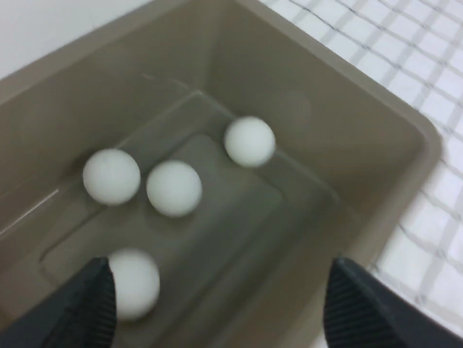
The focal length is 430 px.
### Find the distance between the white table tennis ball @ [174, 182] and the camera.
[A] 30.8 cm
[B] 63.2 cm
A

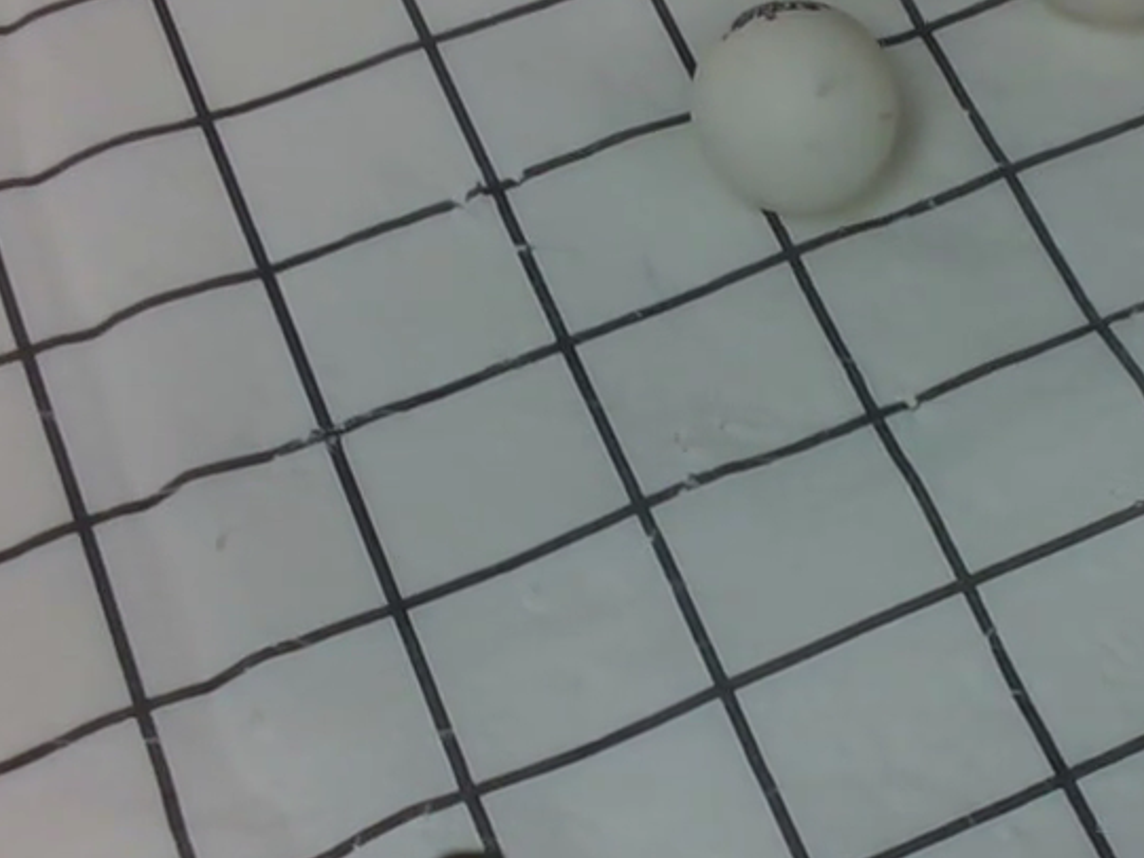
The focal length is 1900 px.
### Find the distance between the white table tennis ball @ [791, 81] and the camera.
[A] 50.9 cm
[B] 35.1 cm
B

